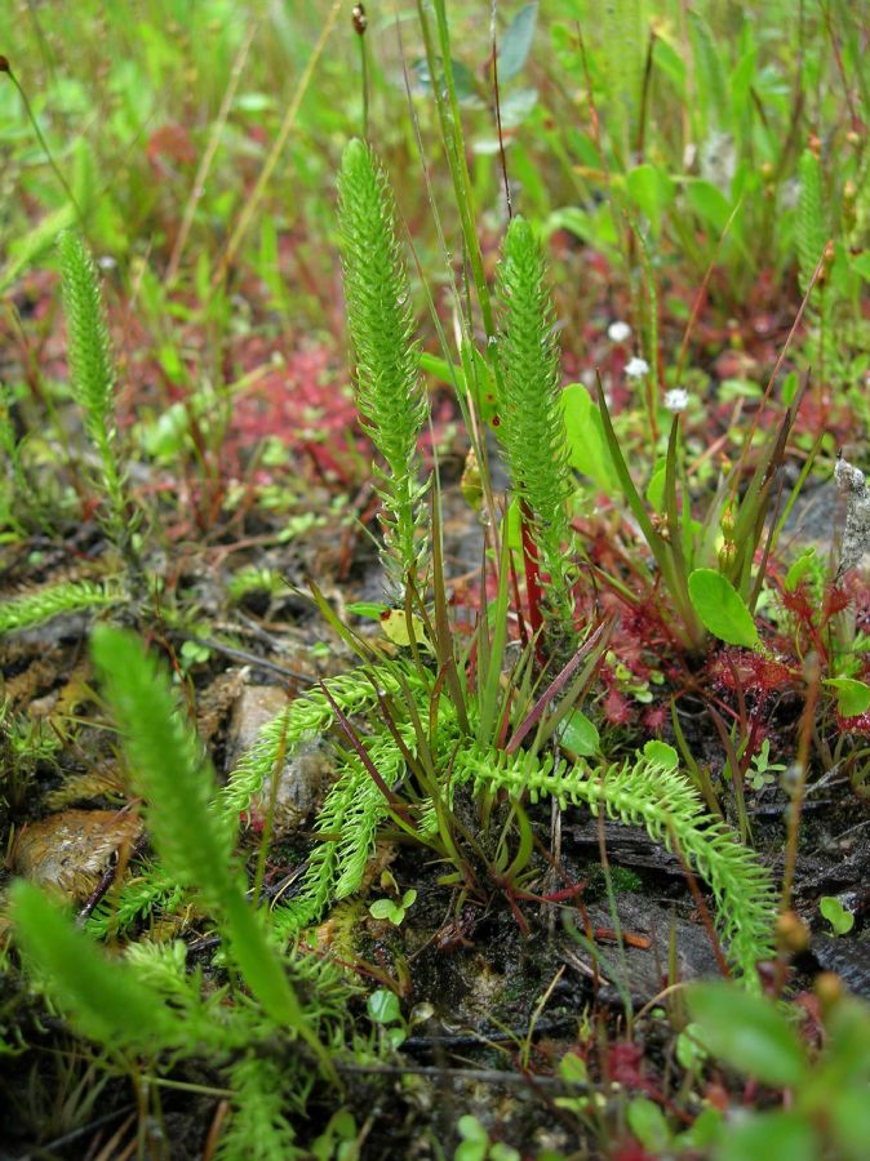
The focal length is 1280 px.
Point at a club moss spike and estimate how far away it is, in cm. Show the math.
Location: (385, 356)
Edges: (358, 139), (400, 596)
Apparent size = √((400 − 358)² + (596 − 139)²) = 459 px
True size ≈ 5.6 cm
Depth = focal length × true size ÷ apparent size = 1280 × 5.6 ÷ 459 = 15.6 cm
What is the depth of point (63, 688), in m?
0.209
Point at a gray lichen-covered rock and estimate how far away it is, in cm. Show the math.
Location: (294, 768)
Edges: (245, 686), (306, 817)
Apparent size = √((306 − 245)² + (817 − 686)²) = 145 px
True size ≈ 2.1 cm
Depth = focal length × true size ÷ apparent size = 1280 × 2.1 ÷ 145 = 18.5 cm
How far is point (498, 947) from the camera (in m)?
0.163
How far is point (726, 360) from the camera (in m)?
0.260
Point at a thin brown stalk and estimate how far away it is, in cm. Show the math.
Location: (209, 154)
Edges: (168, 285), (253, 22)
Apparent size = √((253 − 168)² + (285 − 22)²) = 276 px
True size ≈ 6.2 cm
Depth = focal length × true size ÷ apparent size = 1280 × 6.2 ÷ 276 = 28.8 cm
